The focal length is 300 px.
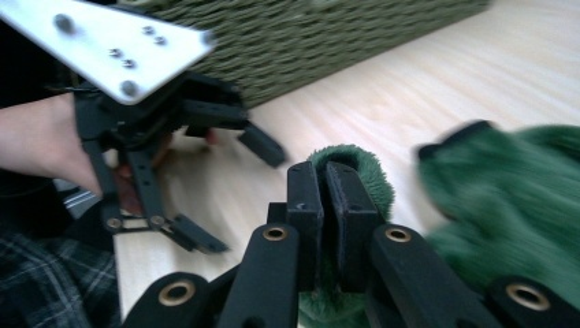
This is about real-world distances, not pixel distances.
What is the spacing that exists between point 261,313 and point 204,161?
23.4 centimetres

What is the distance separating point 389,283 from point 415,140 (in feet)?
0.672

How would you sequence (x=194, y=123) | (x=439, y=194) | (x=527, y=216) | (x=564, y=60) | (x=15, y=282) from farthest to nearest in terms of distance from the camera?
(x=564, y=60) > (x=15, y=282) > (x=194, y=123) > (x=439, y=194) > (x=527, y=216)

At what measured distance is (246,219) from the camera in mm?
222

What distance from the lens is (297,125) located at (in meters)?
0.279

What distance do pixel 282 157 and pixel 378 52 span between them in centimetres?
18.2

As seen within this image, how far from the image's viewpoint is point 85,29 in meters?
0.136

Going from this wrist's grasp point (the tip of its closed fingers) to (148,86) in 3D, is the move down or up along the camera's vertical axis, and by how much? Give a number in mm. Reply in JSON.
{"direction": "up", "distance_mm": 44}

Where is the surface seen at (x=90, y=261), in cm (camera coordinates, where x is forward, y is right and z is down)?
(27.1, -18.2, 9.0)

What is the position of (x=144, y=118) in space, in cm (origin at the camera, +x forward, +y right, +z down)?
(18.3, -9.0, -2.8)

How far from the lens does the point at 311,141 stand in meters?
0.262

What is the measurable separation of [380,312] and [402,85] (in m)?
0.264

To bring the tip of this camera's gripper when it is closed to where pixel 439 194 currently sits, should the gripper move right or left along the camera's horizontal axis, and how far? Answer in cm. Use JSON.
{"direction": "right", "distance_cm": 8.1}

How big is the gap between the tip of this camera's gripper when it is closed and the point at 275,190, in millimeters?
124

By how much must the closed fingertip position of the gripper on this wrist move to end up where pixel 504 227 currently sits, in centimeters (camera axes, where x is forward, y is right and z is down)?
(3.5, 9.8, 2.5)

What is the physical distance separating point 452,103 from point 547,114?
7.0 centimetres

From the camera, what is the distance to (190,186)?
0.830 ft

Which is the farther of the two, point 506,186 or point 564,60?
point 564,60

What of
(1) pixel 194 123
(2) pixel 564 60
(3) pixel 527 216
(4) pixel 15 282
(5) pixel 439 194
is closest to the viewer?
(3) pixel 527 216

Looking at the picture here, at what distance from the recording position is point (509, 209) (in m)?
0.150

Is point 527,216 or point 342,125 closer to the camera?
point 527,216

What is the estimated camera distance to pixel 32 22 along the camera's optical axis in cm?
12.7

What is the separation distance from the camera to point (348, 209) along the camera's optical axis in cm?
7.3

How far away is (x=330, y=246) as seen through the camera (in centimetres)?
8.6

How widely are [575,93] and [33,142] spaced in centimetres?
41.1

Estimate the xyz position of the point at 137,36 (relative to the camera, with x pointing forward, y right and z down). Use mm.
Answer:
(145, -75, -63)
